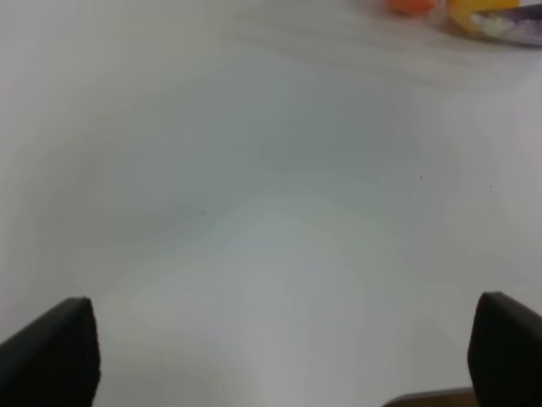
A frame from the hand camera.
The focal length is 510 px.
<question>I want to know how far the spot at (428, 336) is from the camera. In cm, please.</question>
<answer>39.4</answer>
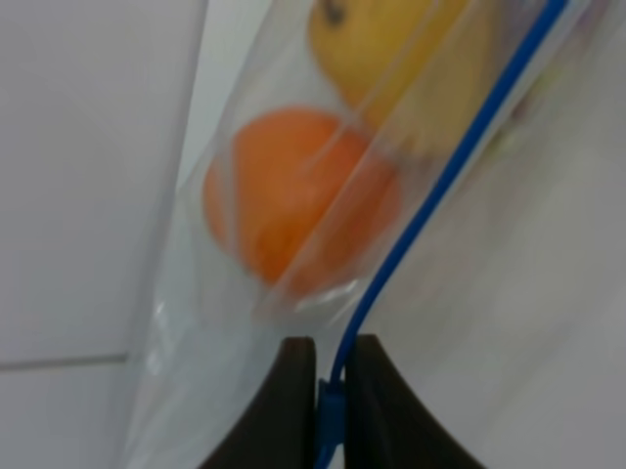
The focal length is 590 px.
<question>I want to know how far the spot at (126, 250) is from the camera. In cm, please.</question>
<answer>35.3</answer>
